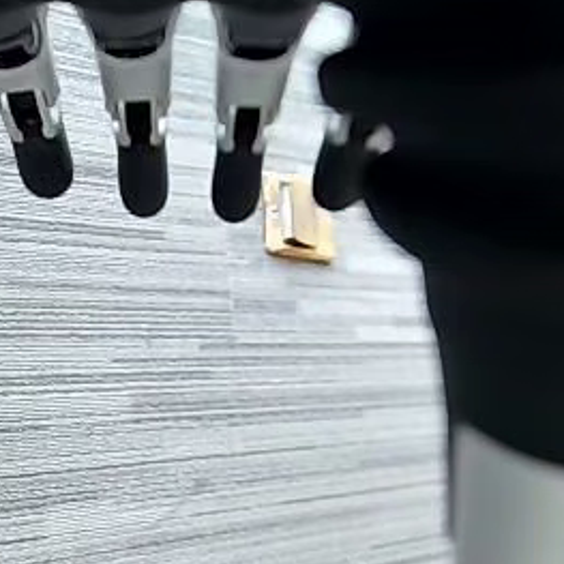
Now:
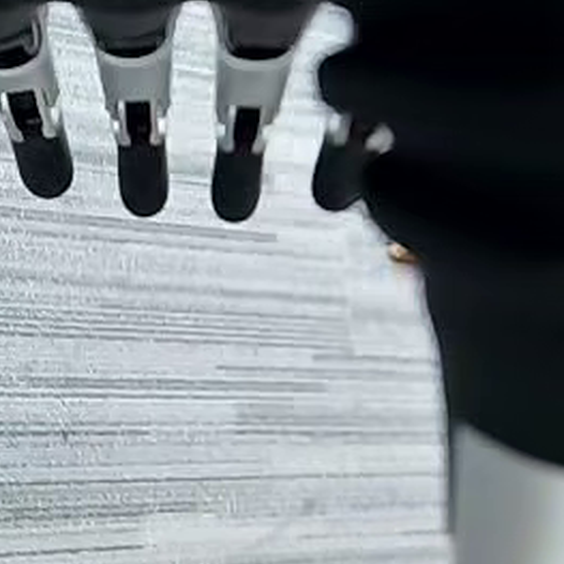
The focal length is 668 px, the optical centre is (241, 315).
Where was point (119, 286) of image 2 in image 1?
[14, 285]
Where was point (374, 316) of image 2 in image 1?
[254, 306]
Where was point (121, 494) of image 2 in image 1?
[24, 488]
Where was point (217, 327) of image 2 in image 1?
[114, 323]
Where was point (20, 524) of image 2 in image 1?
out of view
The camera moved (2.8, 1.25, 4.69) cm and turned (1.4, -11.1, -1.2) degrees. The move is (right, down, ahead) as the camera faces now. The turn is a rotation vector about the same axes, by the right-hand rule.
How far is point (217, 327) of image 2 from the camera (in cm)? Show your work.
In image 1: (114, 323)
Lens distortion: small
Corrected for the turn = (114, 323) rotated by (-1.4, 11.1, 1.2) degrees = (245, 338)
Disparity in x = 245 − 217 = 28 px
Pixels from centre = 245 − 241 = 4 px
Depth = (focal length × move right − pixels from centre × move ahead) ÷ disparity = (668 × 2.8 − 4 × 4.69) ÷ 28 = (1870.4 − 18.76) ÷ 28 = 1851.64 ÷ 28 = 66.1 cm
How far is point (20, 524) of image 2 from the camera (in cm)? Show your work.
In image 1: out of view, so can't triangulate
Estimated depth ≈ 58.3 cm
